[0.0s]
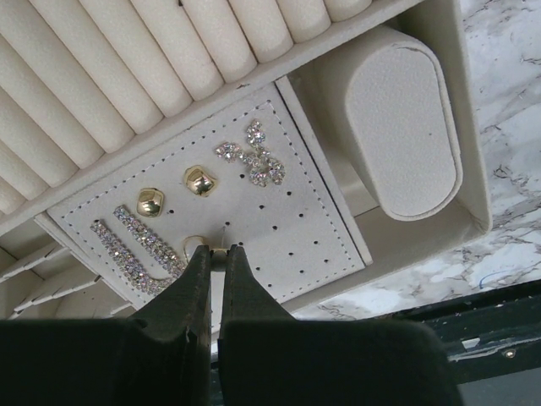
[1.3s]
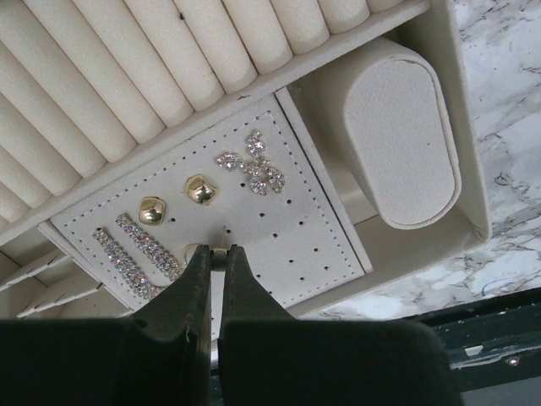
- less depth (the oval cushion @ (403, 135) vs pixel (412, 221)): oval cushion @ (403, 135)
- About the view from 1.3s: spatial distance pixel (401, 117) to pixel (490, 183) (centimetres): 17
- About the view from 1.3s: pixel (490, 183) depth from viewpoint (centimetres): 25
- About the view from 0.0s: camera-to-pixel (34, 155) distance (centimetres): 13
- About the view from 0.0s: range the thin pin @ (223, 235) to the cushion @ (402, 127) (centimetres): 8
